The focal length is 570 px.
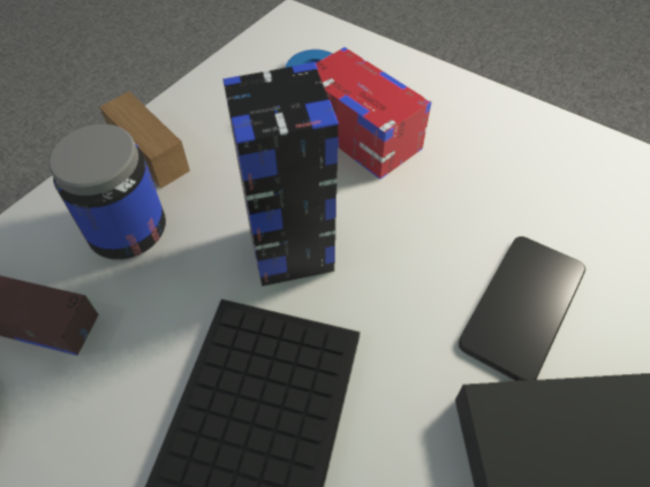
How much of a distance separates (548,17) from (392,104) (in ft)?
5.279

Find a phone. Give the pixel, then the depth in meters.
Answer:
(522, 309), 0.519 meters

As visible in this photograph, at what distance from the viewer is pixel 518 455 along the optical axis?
1.380 feet

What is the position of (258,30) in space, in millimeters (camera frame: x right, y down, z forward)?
(-92, -294, 774)

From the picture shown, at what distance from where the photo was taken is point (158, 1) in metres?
2.012

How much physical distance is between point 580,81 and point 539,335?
1.468 metres

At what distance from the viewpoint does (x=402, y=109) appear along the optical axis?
1.898 feet

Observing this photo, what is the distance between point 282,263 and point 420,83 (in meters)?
0.327

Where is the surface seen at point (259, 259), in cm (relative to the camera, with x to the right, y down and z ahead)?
(-5.8, 1.4, 50.2)

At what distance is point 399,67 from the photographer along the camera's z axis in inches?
28.56

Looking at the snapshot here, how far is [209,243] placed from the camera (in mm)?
569

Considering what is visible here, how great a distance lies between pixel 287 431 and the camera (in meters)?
0.446

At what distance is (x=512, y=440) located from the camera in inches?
16.79

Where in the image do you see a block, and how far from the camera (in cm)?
(149, 138), 59.0 cm

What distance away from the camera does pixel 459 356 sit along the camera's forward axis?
1.646ft

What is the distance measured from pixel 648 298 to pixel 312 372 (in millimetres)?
311
